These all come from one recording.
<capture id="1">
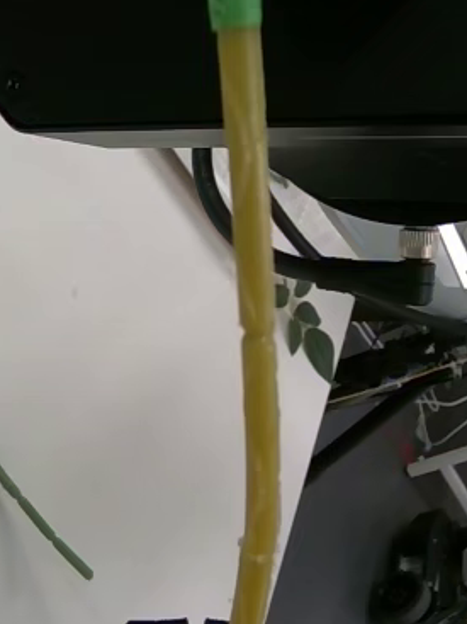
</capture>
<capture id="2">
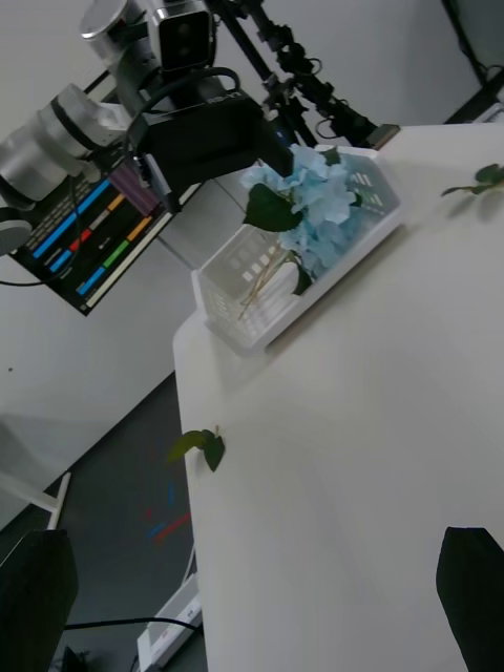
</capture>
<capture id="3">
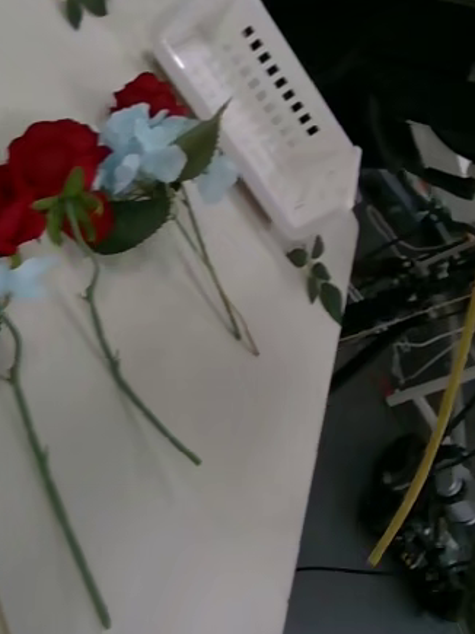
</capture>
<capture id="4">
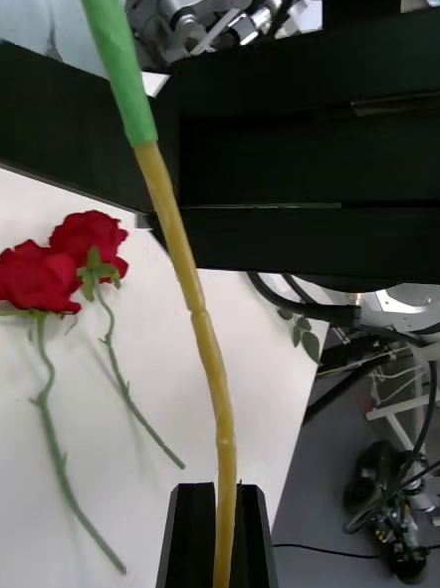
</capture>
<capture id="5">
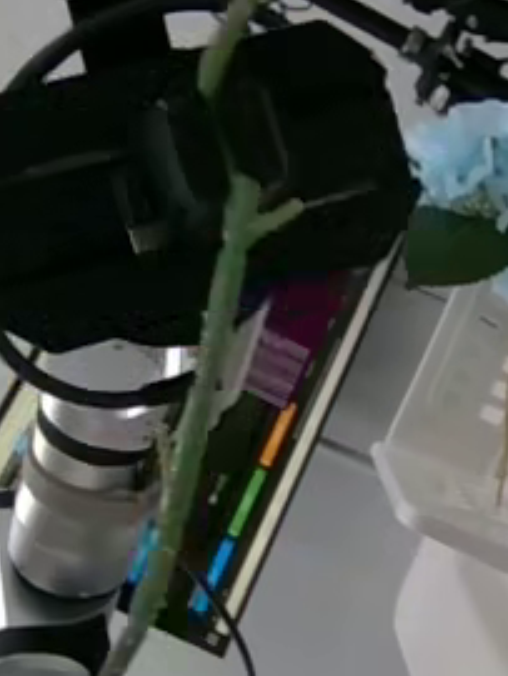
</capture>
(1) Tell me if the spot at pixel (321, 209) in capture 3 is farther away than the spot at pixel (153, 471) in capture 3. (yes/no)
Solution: Yes.
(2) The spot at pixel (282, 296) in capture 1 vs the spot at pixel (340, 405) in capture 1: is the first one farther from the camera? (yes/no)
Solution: No.
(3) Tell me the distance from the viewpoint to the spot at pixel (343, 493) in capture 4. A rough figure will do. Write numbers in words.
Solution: Two hundred seventeen centimetres.
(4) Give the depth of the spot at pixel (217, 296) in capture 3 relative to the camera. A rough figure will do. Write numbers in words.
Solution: Sixty-five centimetres.
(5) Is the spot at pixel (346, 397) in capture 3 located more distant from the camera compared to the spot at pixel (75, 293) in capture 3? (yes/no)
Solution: Yes.
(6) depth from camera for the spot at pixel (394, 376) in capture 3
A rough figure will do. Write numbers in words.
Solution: Three hundred thirty-six centimetres.
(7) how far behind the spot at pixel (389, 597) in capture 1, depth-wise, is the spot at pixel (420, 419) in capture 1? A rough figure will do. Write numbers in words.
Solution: One hundred thirteen centimetres.
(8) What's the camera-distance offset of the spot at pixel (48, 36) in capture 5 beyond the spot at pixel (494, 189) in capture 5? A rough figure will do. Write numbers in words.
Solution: One hundred seventy-three centimetres.
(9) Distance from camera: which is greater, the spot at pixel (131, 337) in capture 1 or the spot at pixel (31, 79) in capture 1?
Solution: The spot at pixel (131, 337) in capture 1.
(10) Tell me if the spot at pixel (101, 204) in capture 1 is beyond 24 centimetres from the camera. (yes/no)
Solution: Yes.
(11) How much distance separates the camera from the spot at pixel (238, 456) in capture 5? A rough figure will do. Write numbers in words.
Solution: Two hundred eleven centimetres.
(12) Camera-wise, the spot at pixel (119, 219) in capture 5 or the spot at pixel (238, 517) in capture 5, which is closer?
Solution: The spot at pixel (119, 219) in capture 5.
